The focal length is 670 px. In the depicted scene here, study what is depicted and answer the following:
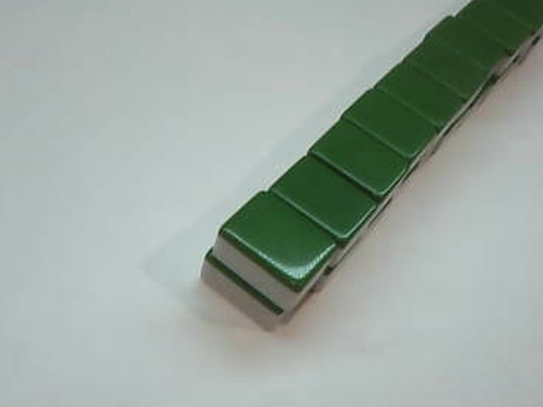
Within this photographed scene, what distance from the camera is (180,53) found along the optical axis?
16.12 inches

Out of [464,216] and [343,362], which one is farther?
[464,216]

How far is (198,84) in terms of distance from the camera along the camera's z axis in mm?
396

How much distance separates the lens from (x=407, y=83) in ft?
1.211

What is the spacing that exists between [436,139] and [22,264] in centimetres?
21.5

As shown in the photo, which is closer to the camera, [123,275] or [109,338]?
[109,338]

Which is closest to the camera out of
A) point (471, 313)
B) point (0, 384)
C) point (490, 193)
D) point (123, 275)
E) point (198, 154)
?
point (0, 384)

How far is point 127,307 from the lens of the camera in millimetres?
297

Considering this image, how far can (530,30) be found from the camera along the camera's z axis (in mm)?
433

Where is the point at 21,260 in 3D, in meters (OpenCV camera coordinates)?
(-0.111, 0.025, 0.300)

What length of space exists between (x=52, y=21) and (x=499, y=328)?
0.998ft

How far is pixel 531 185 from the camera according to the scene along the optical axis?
1.339ft

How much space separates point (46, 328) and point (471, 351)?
19.8 cm

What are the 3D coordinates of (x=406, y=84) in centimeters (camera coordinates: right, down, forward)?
(7.4, -6.5, 36.8)

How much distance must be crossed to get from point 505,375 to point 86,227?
213mm

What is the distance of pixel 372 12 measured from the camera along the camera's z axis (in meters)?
0.483

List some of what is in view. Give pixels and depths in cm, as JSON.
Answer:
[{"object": "mahjong wall", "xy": [405, 124], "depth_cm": 34.7}]

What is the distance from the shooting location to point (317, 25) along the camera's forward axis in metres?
0.459
